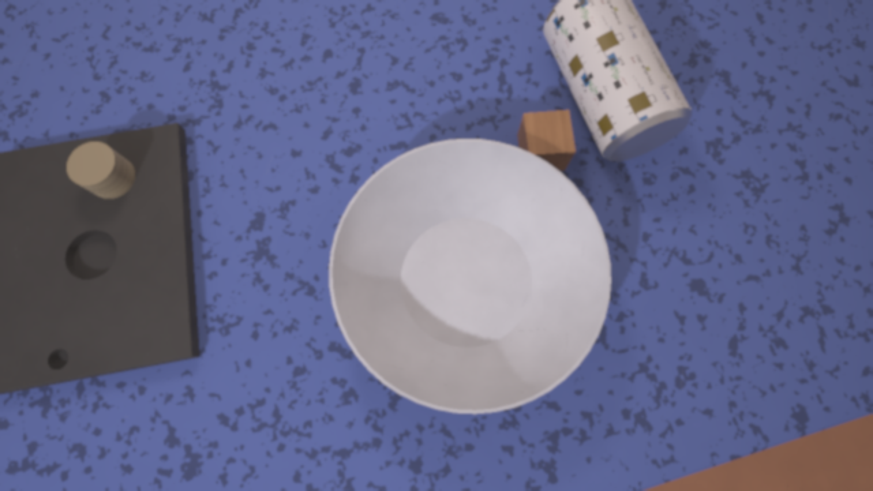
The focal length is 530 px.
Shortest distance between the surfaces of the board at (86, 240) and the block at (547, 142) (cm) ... 26 centimeters
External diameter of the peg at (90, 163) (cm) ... 3 centimeters
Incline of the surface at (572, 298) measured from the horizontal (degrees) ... 47 degrees
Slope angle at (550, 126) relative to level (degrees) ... 0 degrees
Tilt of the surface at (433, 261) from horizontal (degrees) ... 0 degrees
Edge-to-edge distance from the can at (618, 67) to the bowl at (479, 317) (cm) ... 5 centimeters
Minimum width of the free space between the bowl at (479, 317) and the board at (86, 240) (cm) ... 11 centimeters
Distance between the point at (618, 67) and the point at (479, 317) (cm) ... 20 centimeters
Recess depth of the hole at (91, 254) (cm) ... 1 centimeter
